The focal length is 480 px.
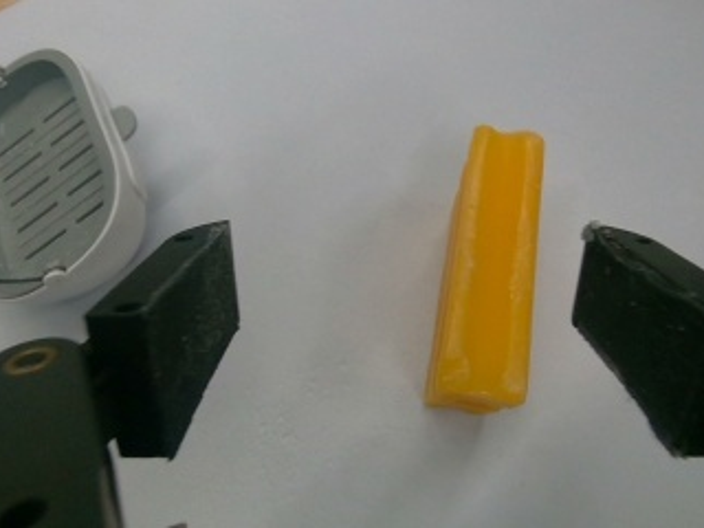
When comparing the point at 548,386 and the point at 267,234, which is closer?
the point at 548,386

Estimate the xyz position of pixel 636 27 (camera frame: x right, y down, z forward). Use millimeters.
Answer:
(176, -146, 284)

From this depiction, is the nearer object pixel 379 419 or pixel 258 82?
pixel 379 419

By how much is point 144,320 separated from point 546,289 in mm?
202

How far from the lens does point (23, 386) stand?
0.067 metres

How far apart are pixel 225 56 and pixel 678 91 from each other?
27.3 cm

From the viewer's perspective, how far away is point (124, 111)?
0.769ft

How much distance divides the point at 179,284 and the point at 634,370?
8.3cm

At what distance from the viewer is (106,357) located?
7.5 cm

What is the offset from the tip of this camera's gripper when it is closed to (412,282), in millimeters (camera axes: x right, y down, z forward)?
(20, 14, 130)

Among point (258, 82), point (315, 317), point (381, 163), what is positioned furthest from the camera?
point (258, 82)

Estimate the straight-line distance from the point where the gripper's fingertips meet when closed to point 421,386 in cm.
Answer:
12.8

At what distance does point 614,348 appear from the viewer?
91 millimetres

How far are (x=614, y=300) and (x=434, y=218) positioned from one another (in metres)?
0.162

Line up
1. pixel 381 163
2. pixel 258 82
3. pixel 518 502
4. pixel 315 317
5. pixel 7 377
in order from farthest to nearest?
pixel 258 82 > pixel 381 163 > pixel 315 317 > pixel 518 502 > pixel 7 377

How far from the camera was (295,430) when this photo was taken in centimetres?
21.7

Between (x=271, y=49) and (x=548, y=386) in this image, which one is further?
(x=271, y=49)

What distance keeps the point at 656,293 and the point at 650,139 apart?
223 millimetres

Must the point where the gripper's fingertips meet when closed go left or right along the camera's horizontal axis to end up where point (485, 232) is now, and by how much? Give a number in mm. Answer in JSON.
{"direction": "right", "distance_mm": 38}

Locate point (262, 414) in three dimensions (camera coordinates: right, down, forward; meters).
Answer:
(-0.041, 0.069, 0.221)

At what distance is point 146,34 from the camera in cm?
31.5

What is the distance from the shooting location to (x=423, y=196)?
254 millimetres

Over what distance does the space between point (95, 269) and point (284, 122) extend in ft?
0.427

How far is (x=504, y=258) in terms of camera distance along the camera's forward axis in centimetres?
16.8

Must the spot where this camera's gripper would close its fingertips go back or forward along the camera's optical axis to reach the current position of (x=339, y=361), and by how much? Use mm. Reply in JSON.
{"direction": "forward", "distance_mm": 119}

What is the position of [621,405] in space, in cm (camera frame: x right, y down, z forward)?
(12.0, 6.3, 20.6)

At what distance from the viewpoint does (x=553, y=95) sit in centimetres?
27.0
